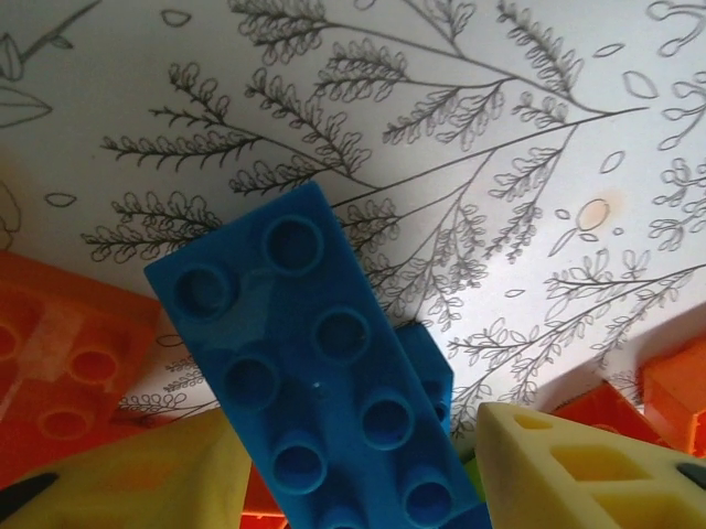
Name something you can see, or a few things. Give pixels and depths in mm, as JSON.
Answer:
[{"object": "blue lego", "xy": [320, 375], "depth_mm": 70}]

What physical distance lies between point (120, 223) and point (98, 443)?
0.048m

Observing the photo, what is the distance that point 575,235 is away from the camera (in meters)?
0.112

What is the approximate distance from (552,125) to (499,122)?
13mm

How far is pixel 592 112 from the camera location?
3.74 inches

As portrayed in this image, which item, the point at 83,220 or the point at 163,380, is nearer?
the point at 83,220

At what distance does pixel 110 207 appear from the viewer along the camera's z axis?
79 mm

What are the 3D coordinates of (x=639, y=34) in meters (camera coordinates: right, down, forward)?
(0.059, -0.048, 0.089)

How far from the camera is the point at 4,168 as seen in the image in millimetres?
71

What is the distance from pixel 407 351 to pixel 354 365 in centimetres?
3.8

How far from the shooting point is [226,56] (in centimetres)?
7.2

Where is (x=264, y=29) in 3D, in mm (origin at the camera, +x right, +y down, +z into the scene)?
(-15, -39, 71)

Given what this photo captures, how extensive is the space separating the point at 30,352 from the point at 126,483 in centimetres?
3.0

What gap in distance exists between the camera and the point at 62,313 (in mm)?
76

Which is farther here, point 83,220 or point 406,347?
point 406,347

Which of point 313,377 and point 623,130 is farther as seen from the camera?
point 623,130

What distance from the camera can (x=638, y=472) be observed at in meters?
0.063

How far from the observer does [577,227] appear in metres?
0.111
